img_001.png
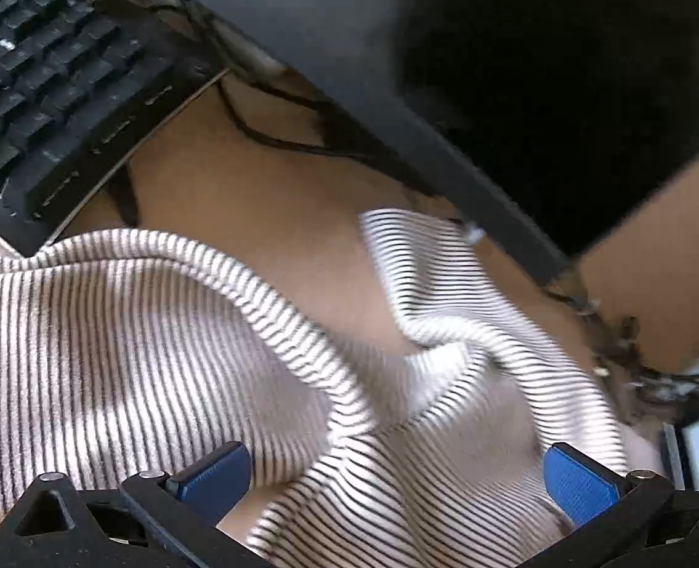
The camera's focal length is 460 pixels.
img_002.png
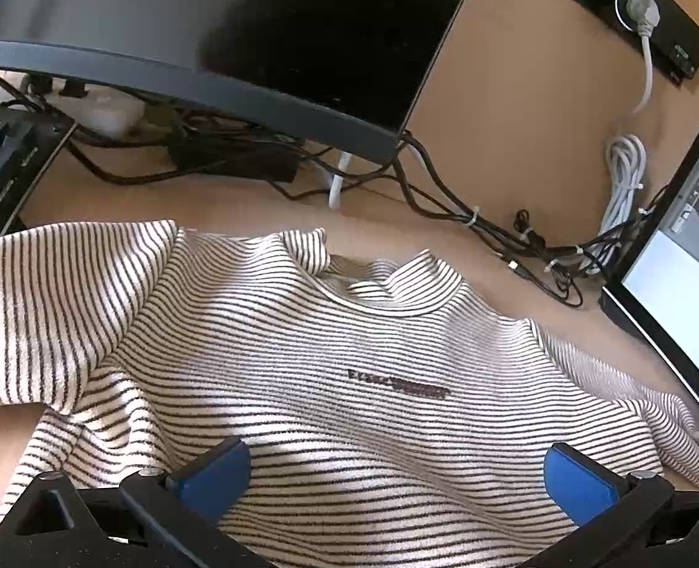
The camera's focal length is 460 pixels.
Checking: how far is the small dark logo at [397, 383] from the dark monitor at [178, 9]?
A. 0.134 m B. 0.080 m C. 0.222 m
C.
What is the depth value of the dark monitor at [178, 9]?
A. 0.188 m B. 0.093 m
A.
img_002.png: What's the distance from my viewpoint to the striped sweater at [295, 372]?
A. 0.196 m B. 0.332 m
A.
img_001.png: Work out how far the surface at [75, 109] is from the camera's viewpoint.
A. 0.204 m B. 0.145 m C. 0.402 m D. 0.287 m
B.
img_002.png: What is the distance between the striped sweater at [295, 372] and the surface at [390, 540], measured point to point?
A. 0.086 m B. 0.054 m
A.
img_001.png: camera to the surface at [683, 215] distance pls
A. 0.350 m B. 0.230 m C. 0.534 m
A.
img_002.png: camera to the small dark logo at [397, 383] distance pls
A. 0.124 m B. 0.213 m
B.
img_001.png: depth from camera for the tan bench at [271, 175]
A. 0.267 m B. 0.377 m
A.
